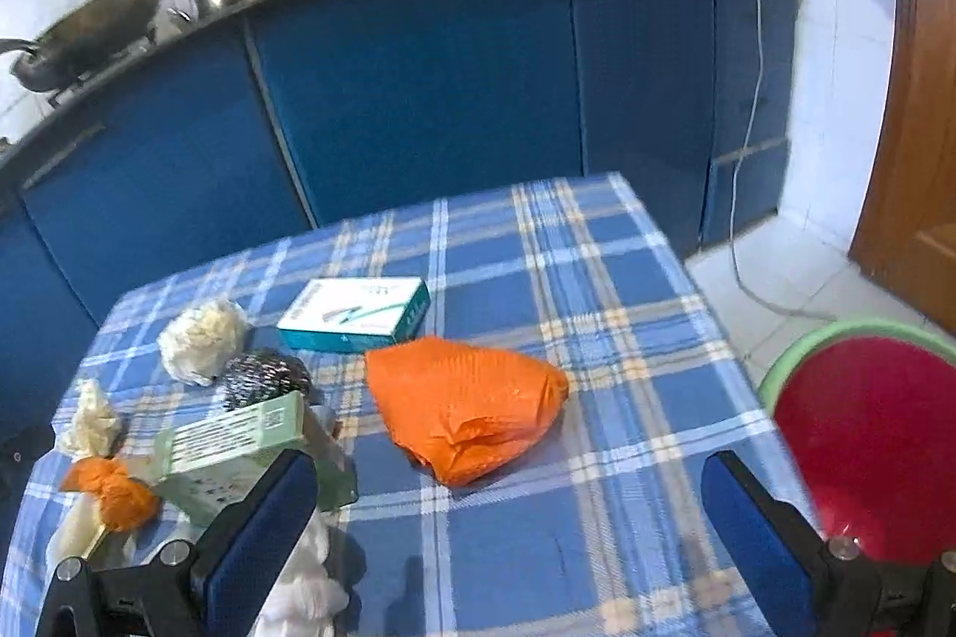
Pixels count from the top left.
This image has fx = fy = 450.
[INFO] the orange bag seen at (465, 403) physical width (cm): 8
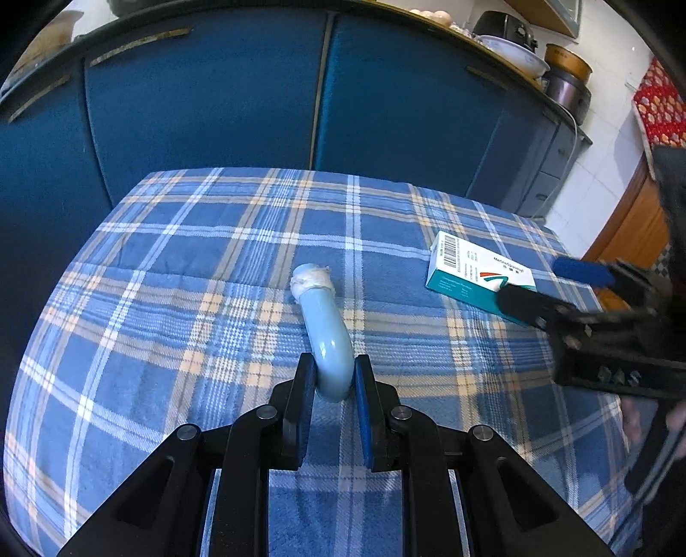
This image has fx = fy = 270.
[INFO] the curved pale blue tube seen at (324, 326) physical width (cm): 2
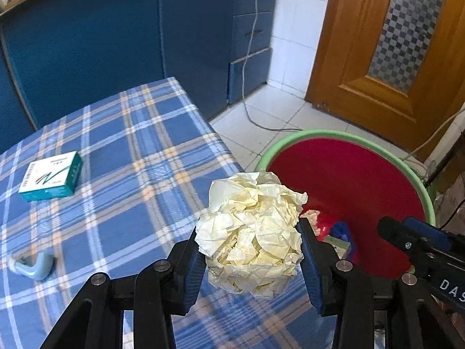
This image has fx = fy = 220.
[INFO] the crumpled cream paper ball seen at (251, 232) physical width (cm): 5
